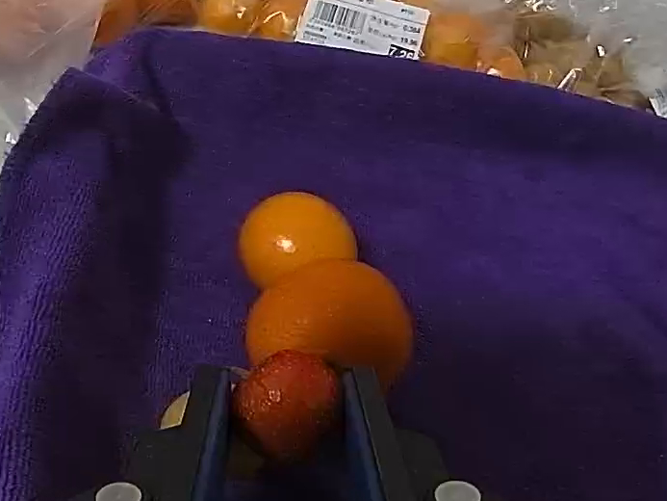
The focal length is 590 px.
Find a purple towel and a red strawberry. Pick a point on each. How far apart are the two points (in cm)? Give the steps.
Purple towel: pixel (536, 223), depth ≈ 22.0 cm
Red strawberry: pixel (285, 401), depth ≈ 10.7 cm
Offset in the image plane ≈ 10.6 cm
Depth offset = 22.0 − 10.7 = 11.3 cm
Straight-line distance = √(offset in the image plane² + depth offset²) = √(10.6² + 11.3²) = 15.5 cm
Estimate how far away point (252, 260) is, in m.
0.162
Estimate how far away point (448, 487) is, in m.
0.080
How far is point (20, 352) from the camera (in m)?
0.118
